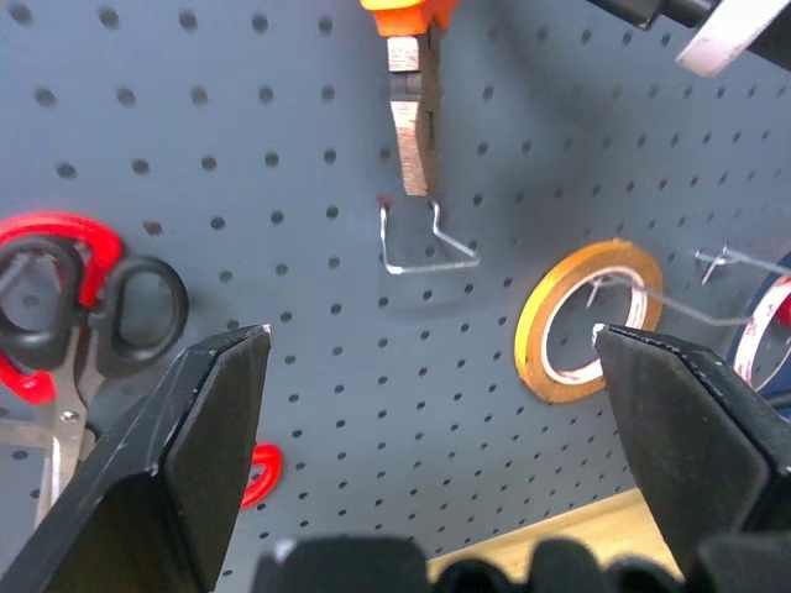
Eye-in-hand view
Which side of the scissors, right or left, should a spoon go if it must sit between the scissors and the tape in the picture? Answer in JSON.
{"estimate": "right"}

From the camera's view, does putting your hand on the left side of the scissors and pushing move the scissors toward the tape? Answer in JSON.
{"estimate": "yes"}

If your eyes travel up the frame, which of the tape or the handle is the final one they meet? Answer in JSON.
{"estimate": "the tape"}

